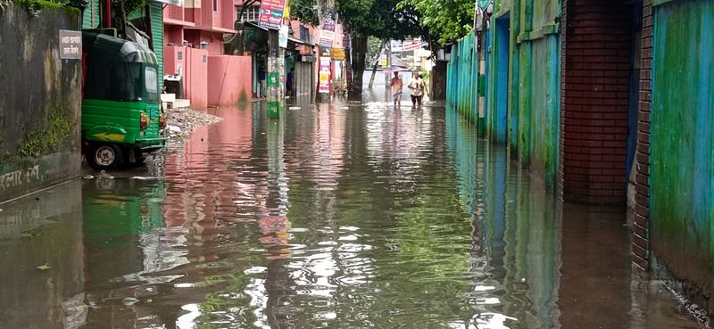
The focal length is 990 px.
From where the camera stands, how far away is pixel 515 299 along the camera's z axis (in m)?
7.08

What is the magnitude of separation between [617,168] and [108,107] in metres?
7.80

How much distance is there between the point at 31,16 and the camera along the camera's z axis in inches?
483

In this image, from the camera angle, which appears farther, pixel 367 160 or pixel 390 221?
pixel 367 160

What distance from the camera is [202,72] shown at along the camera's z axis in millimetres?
39219

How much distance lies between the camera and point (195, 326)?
20.5ft

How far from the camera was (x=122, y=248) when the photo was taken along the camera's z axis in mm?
8914

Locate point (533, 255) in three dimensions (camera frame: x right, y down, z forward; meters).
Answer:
(1.56, 0.80, 8.72)

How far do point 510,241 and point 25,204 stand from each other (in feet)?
18.8

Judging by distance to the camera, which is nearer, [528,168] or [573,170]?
[573,170]

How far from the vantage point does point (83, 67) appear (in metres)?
15.0

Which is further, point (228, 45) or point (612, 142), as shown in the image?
point (228, 45)

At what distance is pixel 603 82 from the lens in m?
11.6

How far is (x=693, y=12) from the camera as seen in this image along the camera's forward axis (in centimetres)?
689

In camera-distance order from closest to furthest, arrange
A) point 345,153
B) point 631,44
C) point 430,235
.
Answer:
point 430,235 < point 631,44 < point 345,153

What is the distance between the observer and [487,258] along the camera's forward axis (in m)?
8.59

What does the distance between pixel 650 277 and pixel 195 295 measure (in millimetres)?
3507

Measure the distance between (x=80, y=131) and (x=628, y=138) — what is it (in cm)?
786

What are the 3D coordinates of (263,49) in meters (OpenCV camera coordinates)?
(-4.86, -6.00, 51.44)

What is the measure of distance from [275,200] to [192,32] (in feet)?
100

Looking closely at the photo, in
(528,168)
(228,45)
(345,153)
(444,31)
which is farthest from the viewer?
(228,45)

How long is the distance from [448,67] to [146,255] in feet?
134

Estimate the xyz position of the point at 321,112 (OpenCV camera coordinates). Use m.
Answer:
(-1.30, -1.91, 36.47)
